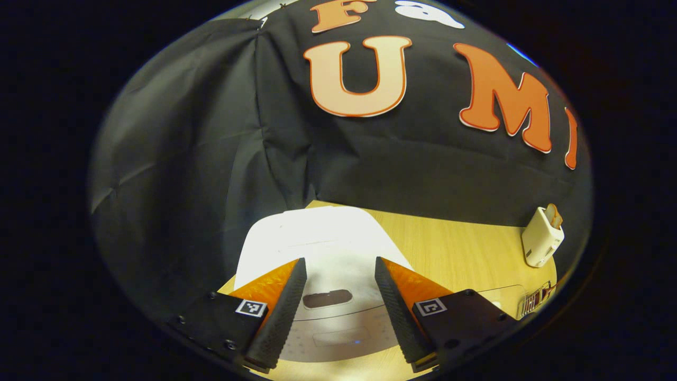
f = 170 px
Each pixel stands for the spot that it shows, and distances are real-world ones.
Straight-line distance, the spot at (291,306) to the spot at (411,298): 7.9 centimeters.
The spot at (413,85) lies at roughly 19.2 centimeters from the camera.
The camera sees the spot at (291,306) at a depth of 8.9 centimeters.
